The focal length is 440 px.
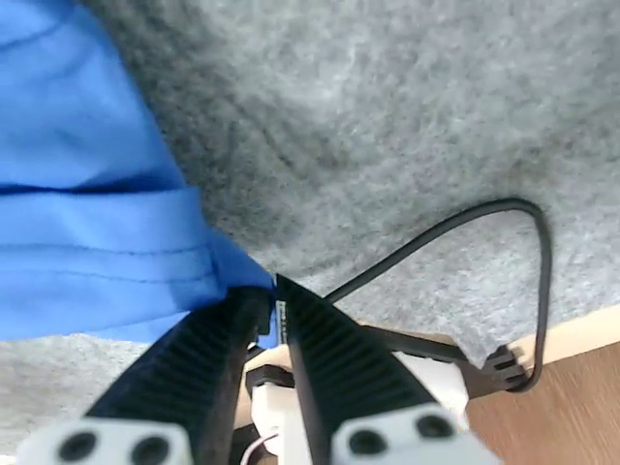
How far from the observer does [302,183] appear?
5.05 inches

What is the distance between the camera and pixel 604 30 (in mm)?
100

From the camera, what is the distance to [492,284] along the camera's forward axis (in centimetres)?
16.9

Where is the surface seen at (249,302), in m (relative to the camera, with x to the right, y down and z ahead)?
(-0.015, 0.021, 0.121)

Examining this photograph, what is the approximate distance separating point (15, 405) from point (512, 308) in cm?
23.9

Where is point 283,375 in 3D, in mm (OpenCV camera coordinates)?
(-11, 74, 220)

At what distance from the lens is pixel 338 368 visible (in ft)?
0.312

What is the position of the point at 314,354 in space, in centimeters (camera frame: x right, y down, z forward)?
(0.2, 2.9, 10.1)

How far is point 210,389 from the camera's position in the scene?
0.089m

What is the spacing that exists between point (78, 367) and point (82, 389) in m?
0.022

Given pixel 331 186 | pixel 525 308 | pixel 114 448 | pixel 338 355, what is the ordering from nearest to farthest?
pixel 114 448
pixel 338 355
pixel 331 186
pixel 525 308

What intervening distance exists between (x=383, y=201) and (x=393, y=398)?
0.064 metres

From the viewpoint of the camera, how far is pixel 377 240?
0.484 ft

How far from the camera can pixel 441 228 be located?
0.466 feet

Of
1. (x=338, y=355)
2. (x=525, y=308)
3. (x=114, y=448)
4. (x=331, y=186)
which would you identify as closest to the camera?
(x=114, y=448)

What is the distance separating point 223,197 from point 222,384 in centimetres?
5.8

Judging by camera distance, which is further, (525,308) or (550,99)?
(525,308)

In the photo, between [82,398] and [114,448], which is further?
[82,398]

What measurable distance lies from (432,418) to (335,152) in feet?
0.231

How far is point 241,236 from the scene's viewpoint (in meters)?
0.144

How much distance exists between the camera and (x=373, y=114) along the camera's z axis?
0.370 feet

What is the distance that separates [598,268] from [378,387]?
123 mm
